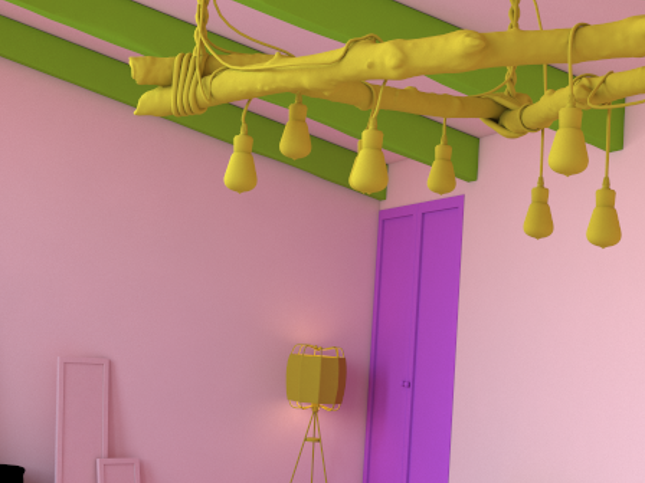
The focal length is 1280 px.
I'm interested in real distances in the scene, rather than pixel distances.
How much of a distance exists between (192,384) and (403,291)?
69.1 inches

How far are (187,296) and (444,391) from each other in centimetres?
218

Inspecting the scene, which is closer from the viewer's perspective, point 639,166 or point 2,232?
point 639,166

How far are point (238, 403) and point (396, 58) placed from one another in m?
6.68

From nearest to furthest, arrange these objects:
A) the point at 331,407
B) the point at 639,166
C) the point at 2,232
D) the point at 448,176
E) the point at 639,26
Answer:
the point at 639,26, the point at 448,176, the point at 639,166, the point at 2,232, the point at 331,407

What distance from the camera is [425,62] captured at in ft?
11.2

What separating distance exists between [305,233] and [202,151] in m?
1.04

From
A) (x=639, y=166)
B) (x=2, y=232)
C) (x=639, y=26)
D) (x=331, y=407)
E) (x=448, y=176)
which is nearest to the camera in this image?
(x=639, y=26)

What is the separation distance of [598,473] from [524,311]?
1.25 meters

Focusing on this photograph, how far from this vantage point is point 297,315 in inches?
393

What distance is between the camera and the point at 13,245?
9.35 m

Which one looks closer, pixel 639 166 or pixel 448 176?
pixel 448 176

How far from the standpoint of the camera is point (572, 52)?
11.0ft

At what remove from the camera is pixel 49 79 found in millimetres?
9477

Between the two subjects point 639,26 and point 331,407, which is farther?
point 331,407

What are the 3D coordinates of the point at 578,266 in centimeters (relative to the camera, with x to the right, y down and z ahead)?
(139, 14, 705)

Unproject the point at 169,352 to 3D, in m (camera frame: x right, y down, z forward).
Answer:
(-1.17, 0.85, 9.67)

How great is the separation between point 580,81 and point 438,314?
5.18 meters

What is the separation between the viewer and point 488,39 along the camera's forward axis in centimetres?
336

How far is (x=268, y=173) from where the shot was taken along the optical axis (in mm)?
9954

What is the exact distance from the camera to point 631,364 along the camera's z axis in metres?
6.46

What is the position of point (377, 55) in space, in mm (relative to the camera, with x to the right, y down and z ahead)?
(149, -505, 3460)

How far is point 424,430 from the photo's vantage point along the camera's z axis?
9.01 m
